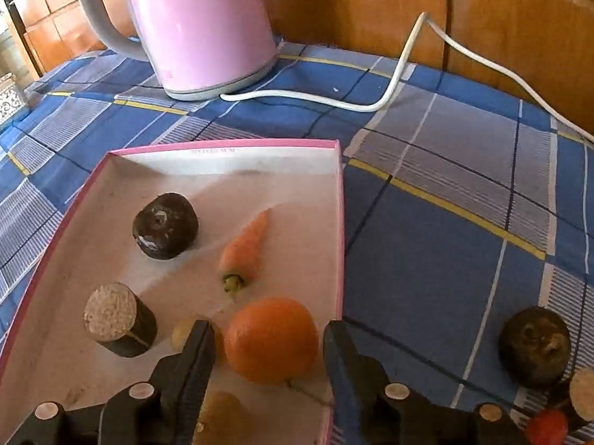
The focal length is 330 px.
Side to side, the width of the dark round fruit at pixel (167, 224) is about 4.1 centimetres.
In this photo, of the orange at pixel (270, 339) and the bedsheet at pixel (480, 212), the one closer to the camera is the orange.
The dark round fruit at pixel (167, 224) lies at roughly 18.6 centimetres from the camera.
The orange at pixel (270, 339) has a width of 3.9 centimetres.
A straight line from the dark round fruit at pixel (167, 224) to the orange at pixel (270, 339) would be 9.9 centimetres long.
